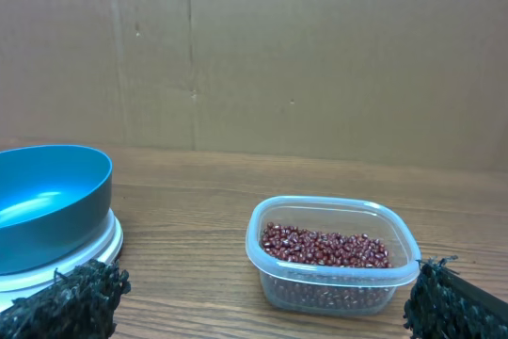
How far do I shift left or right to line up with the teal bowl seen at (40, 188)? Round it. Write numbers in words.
Twenty-eight centimetres left.
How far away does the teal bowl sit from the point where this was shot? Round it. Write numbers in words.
Thirty-seven centimetres.
